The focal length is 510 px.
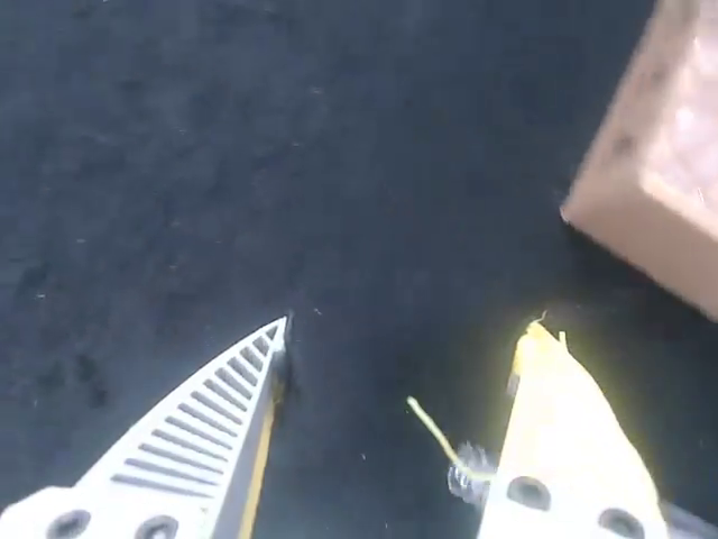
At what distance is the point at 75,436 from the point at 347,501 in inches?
4.16

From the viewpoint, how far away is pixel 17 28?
219mm

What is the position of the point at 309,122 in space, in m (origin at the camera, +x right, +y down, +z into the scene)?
(-0.017, -0.063, 0.228)

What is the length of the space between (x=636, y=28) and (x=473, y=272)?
0.159 meters

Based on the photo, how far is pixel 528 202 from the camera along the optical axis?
0.761 feet

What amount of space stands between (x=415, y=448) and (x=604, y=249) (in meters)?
0.123

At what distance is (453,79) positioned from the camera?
0.241 meters

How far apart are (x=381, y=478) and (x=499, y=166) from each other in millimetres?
145

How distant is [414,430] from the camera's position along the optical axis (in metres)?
0.207

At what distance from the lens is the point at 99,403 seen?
19.4 centimetres

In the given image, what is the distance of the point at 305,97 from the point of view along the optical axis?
0.230m

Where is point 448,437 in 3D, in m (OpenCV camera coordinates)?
(0.041, 0.071, 0.208)

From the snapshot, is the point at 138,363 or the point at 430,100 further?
the point at 430,100

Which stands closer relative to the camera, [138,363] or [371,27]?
[138,363]

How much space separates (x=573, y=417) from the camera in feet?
0.312

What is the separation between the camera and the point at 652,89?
21.9 cm
